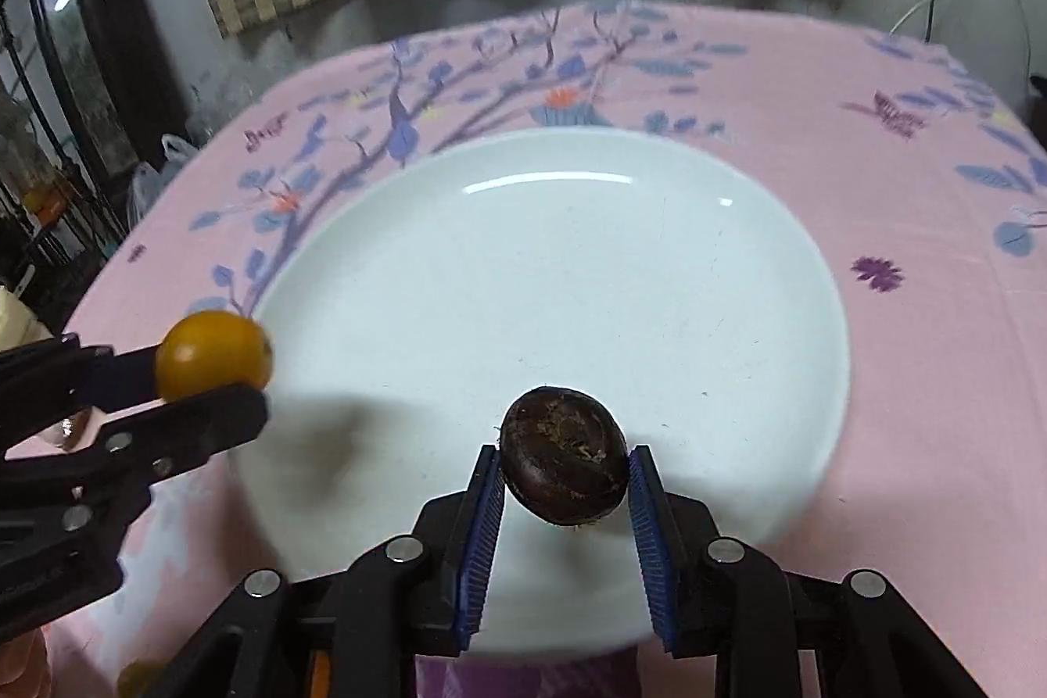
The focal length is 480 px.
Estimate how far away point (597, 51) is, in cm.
37.4
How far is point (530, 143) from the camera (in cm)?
25.3
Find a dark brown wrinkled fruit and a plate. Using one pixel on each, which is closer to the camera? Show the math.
Dark brown wrinkled fruit: pixel (561, 446), depth ≈ 11.4 cm
Plate: pixel (618, 266), depth ≈ 21.7 cm
Depths: 11.4 < 21.7
Closer to the camera: dark brown wrinkled fruit
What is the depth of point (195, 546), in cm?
16.3
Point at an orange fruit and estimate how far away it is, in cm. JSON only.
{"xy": [205, 351], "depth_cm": 10.9}
